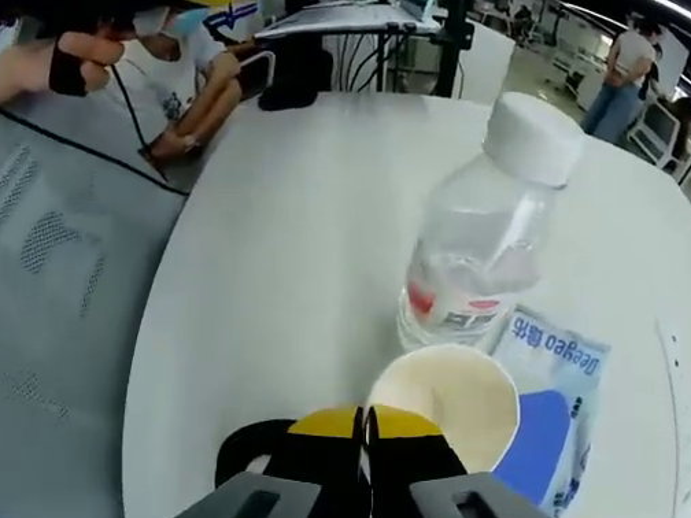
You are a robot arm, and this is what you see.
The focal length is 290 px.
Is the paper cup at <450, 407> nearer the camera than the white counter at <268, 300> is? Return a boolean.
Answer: True
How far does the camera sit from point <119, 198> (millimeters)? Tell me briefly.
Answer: Point <119, 198> appears at a camera distance of 223 mm.
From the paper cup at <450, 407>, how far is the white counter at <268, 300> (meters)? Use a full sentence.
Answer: The straight-line distance between the paper cup at <450, 407> and the white counter at <268, 300> is 0.16 m.
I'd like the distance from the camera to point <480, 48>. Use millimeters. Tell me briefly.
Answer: The distance between the lens and point <480, 48> is 1308 mm.
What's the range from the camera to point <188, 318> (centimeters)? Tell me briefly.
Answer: From the lens, point <188, 318> is about 22 cm away.
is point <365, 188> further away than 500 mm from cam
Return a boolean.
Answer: False
